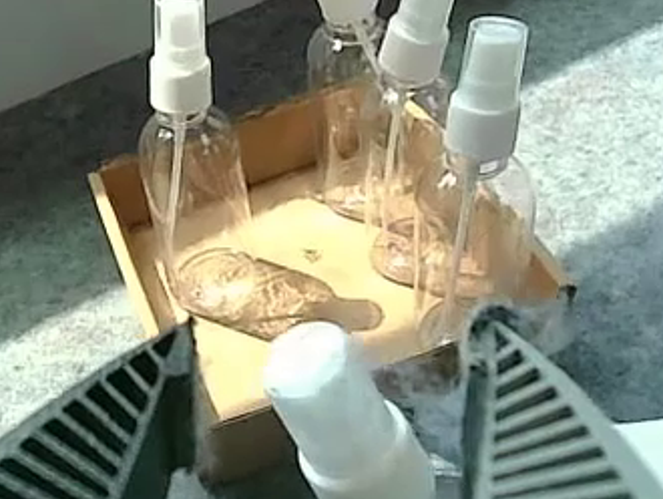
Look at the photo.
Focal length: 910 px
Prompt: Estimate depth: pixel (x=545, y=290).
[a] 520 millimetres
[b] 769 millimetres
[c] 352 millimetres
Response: [c]

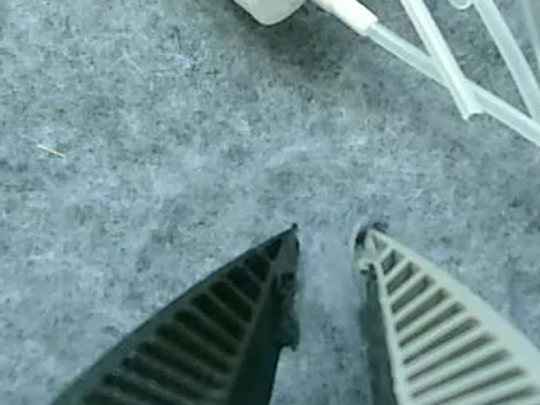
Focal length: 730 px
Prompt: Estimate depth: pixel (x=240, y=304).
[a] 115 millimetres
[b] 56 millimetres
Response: [a]

